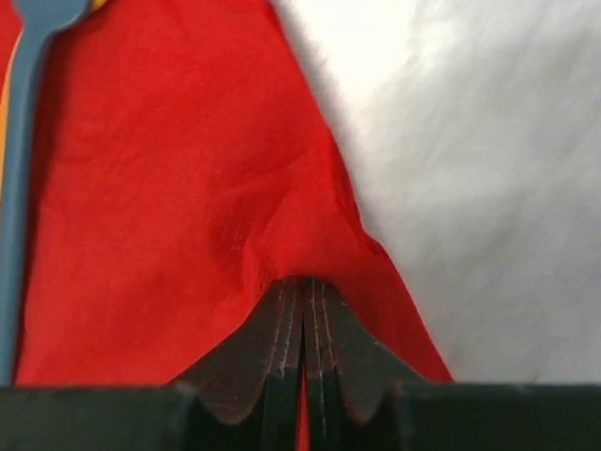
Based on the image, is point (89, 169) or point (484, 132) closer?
point (484, 132)

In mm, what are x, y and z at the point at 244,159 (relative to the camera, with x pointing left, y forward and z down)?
(14, 142, -17)

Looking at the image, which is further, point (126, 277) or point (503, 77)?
point (126, 277)

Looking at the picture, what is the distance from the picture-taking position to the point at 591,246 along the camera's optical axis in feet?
0.434

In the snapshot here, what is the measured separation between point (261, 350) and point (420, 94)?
74 mm

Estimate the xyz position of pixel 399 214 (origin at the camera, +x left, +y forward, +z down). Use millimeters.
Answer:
(-25, 142, -3)

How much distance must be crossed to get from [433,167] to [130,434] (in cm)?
11.6

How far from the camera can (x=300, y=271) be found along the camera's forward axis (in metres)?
0.146

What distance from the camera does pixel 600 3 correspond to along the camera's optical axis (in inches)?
4.72

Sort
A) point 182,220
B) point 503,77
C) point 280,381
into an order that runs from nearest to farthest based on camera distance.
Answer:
1. point 280,381
2. point 503,77
3. point 182,220

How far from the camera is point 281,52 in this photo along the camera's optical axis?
136 millimetres

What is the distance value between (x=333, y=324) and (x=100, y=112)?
0.292ft

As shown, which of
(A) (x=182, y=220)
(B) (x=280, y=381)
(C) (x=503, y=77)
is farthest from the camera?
(A) (x=182, y=220)

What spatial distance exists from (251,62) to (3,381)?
0.407ft

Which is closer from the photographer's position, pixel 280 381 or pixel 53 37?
pixel 280 381

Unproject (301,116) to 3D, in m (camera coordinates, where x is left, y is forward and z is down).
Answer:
(0.000, 0.138, -0.027)

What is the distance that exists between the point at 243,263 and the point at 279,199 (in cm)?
2.1

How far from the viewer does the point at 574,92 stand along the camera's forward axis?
0.125m

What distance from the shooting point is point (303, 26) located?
0.136 metres

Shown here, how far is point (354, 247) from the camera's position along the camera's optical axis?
14.2 centimetres

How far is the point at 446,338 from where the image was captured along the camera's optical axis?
0.146 metres

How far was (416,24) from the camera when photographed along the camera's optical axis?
130 millimetres
